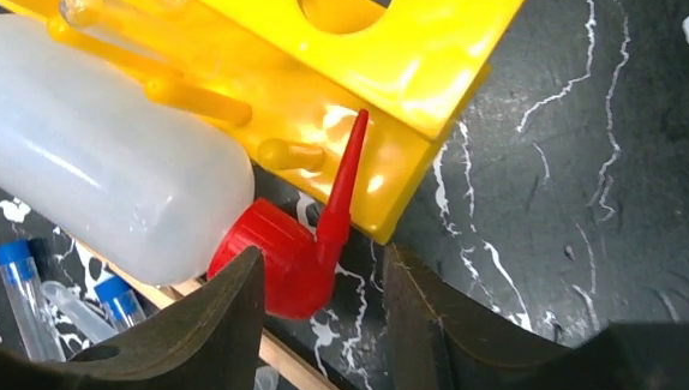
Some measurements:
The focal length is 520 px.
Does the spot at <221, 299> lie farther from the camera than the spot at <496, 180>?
Nope
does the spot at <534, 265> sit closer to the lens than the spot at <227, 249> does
Nope
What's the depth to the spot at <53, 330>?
Somewhere near 8.7 in.
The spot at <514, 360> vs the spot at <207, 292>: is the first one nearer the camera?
Yep
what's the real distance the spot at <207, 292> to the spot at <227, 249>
2.5 in
